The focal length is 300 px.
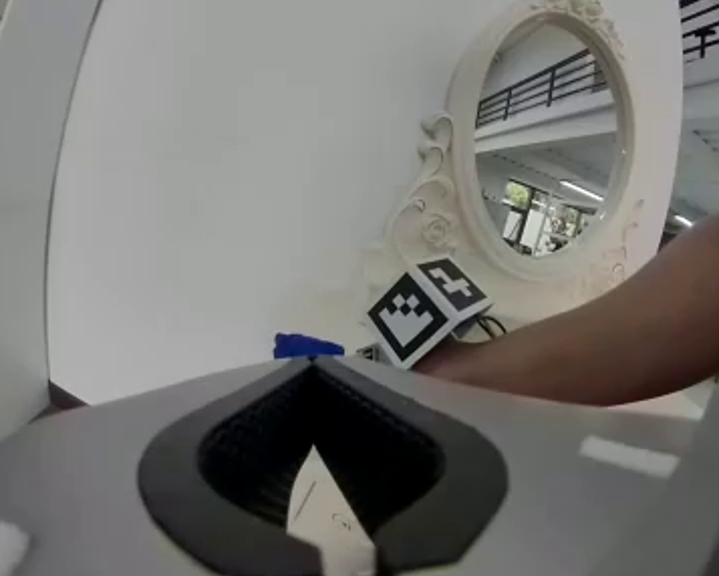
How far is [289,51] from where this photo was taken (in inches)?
19.05

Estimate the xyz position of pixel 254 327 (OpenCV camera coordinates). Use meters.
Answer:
(-0.238, 0.097, 0.689)

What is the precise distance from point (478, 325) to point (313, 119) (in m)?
0.50

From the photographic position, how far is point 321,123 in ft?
1.79

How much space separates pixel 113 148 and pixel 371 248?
2.097ft

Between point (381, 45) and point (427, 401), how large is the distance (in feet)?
2.17

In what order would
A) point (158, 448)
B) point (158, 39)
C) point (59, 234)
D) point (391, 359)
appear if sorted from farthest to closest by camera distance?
point (59, 234)
point (158, 39)
point (391, 359)
point (158, 448)

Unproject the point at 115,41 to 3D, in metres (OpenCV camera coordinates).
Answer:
(-0.566, -0.552, 0.416)

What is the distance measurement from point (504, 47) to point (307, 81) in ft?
1.45

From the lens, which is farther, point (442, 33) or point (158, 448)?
point (442, 33)

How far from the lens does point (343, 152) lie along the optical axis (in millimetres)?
572

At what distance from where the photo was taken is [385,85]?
20.84 inches

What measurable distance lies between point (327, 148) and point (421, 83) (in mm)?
243

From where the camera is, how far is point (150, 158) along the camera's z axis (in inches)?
20.95

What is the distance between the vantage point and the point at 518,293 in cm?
69.0

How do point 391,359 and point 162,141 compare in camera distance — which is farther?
point 162,141

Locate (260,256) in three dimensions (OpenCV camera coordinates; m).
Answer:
(-0.211, -0.063, 0.633)

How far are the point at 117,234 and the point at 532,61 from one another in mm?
1065

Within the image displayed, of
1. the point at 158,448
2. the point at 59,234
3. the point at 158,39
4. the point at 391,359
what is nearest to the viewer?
the point at 158,448

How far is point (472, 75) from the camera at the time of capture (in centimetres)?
50.4

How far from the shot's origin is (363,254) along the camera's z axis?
2.101 ft

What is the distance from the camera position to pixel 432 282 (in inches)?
9.39
